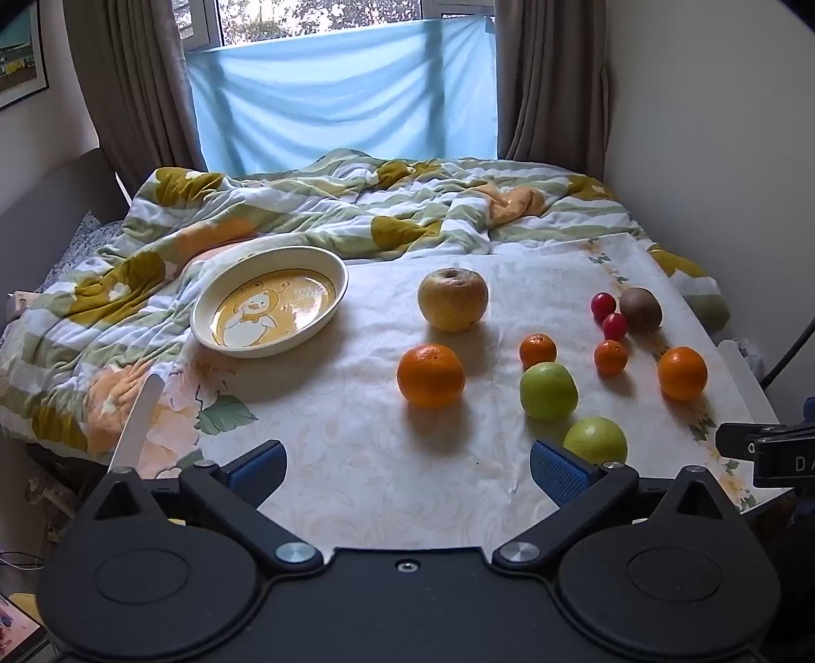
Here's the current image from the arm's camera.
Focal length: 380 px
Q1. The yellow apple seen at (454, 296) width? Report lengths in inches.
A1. 2.7 inches

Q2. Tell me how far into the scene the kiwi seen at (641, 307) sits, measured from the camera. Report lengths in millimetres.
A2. 357 millimetres

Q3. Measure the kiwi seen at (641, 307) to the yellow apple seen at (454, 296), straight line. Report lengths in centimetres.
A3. 21.2 centimetres

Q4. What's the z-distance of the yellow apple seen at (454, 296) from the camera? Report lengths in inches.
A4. 13.8 inches

